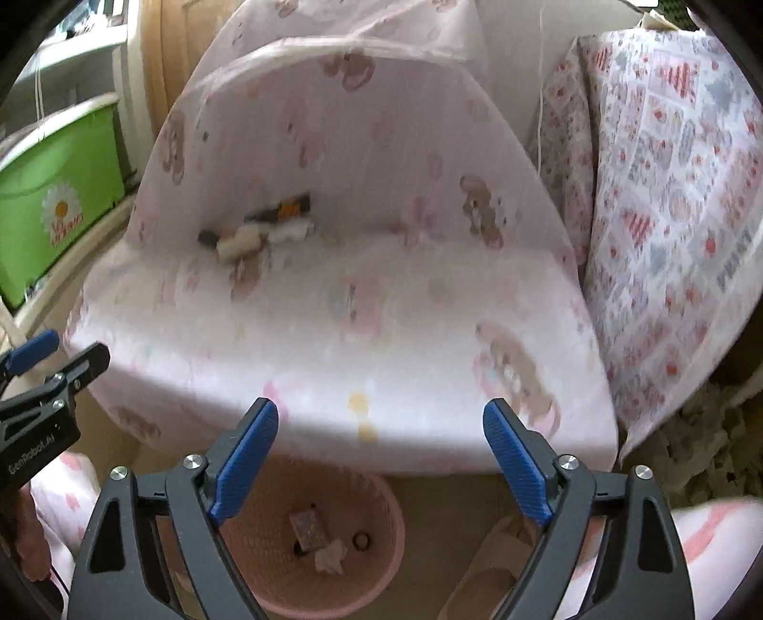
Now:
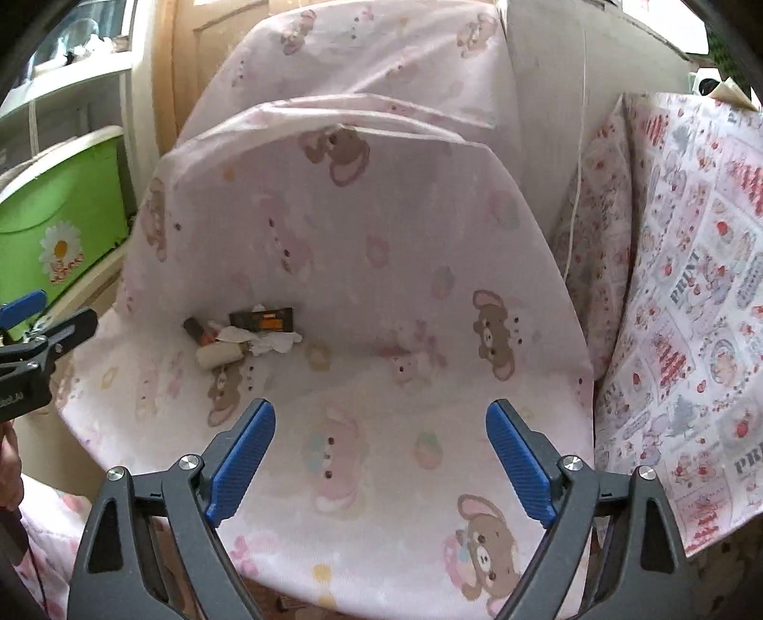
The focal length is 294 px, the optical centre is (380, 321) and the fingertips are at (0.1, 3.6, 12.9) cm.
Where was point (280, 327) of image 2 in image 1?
[298, 212]
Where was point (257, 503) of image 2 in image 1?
[284, 350]
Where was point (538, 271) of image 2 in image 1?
[514, 162]
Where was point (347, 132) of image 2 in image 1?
[358, 52]
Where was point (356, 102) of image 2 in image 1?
[356, 41]
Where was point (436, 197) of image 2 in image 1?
[425, 99]
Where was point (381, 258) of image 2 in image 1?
[384, 147]
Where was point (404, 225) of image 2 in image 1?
[402, 122]
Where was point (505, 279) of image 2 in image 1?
[485, 166]
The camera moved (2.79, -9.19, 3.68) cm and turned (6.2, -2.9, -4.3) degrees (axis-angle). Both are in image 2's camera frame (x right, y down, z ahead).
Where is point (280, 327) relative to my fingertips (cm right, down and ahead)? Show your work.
Same point in image 1: (298, 212)
Lens distortion: too large to triangulate
Depth: about 25.5 cm
Right of the camera: about -9.1 cm
Down from the camera: about 0.6 cm
Offset = (right, down, depth) - fingertips = (-9.1, 0.6, 25.5) - (0.1, 3.6, 12.9) = (-9.2, -3.0, 12.6) cm
Between the fingers? no
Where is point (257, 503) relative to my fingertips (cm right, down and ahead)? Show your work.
Same point in image 1: (284, 350)
Lens distortion: too large to triangulate
Depth: about 16.6 cm
Right of the camera: about -8.8 cm
Down from the camera: about 13.0 cm
Offset = (right, down, depth) - fingertips = (-8.8, 13.0, 16.6) - (0.1, 3.6, 12.9) = (-8.9, 9.4, 3.7) cm
Between the fingers? no
